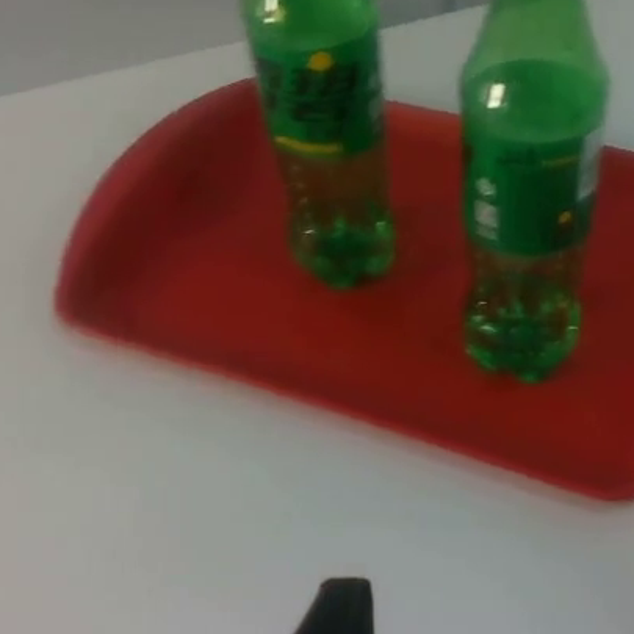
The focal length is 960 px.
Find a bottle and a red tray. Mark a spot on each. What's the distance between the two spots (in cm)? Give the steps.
Bottle: at (534, 75), depth ≈ 37.4 cm
Red tray: at (179, 268), depth ≈ 57.2 cm
Offset across the image ≈ 19.0 cm
Depth offset = 57.2 - 37.4 = 19.8 cm
Straight-line distance = sqrt(offset across the image^2 + depth offset^2) = sqrt(19.0^2 + 19.8^2) = 27.4 cm
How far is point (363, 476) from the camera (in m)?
0.47
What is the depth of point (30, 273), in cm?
57.6
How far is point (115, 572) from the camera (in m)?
0.44
